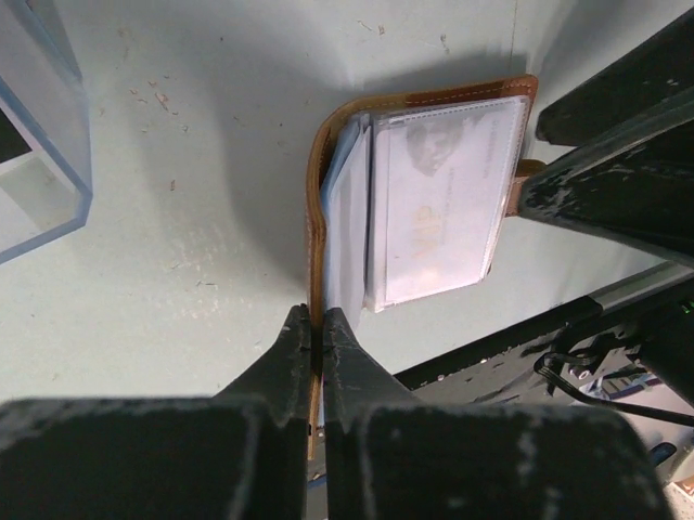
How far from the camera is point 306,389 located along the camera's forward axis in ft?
0.28

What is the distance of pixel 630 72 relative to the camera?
0.571ft

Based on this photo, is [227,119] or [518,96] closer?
[227,119]

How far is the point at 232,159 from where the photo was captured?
161 millimetres

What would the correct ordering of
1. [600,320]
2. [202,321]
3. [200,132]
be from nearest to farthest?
[200,132]
[202,321]
[600,320]

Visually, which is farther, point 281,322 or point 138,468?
point 281,322

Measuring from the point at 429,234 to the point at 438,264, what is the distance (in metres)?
0.02

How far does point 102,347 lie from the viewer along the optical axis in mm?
184

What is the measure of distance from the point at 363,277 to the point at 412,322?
0.216 feet

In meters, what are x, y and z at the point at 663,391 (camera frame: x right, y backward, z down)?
(0.296, -0.448, 0.124)

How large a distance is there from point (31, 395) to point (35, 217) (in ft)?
0.28

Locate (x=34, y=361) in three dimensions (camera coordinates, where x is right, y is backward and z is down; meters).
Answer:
(-0.121, -0.174, 0.039)

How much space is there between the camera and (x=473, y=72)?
0.590 feet

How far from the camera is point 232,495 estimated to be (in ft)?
0.10

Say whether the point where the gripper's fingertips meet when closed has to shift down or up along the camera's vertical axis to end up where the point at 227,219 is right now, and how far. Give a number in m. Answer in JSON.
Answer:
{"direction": "up", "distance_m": 0.035}

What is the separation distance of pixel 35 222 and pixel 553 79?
204mm

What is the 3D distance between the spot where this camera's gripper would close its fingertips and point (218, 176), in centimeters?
6.2

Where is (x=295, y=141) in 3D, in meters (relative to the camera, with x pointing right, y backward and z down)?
(-0.019, -0.166, -0.042)

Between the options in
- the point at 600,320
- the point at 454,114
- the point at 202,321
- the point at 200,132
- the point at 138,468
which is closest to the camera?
the point at 138,468

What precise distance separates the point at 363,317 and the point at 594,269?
0.17 metres

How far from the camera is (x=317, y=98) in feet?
0.53

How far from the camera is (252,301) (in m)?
0.20

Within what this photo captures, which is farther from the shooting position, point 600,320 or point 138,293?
point 600,320

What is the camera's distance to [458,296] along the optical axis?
261mm

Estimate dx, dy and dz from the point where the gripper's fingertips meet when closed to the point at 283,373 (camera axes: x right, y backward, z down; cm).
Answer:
(-0.4, 5.8, 0.3)

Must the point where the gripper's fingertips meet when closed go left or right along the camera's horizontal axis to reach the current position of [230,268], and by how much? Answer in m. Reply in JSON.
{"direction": "left", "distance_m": 0.039}

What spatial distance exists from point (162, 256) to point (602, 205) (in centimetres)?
14.8
